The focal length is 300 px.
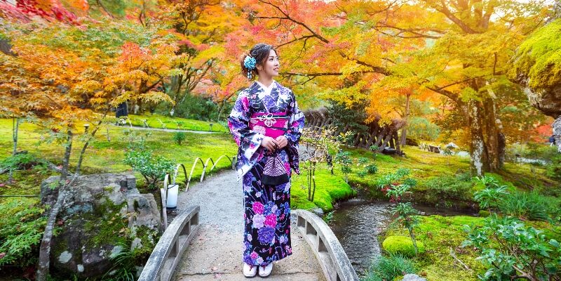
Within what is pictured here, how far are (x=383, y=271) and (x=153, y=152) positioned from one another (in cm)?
782

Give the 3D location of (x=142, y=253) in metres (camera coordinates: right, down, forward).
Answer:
(-1.75, 1.44, 3.88)

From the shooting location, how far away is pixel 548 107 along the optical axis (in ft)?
13.4

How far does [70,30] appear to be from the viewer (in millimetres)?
6215

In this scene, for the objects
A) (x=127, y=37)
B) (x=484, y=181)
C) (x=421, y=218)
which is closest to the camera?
(x=484, y=181)

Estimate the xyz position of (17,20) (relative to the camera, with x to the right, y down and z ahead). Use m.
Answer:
(-5.02, -2.29, 5.81)

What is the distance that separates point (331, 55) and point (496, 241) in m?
5.62

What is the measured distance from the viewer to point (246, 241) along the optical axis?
279cm

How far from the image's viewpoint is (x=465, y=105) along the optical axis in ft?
33.5

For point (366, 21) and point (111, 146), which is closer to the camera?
point (366, 21)

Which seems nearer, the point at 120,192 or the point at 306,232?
the point at 306,232

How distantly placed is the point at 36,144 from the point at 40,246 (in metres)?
1.25

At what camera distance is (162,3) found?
1509 cm

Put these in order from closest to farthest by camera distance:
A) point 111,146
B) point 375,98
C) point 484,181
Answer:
1. point 484,181
2. point 111,146
3. point 375,98

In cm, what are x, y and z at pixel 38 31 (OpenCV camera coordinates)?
(-435, -195, 547)

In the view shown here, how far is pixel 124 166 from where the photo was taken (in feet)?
24.4

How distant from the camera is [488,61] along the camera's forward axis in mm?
7145

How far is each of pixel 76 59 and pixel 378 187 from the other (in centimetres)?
769

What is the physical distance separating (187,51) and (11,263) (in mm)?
15288

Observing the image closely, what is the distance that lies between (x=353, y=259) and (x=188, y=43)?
40.8 ft

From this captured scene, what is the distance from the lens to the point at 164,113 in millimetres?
21266

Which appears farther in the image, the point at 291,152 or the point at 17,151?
the point at 17,151

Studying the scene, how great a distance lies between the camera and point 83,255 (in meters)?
3.77
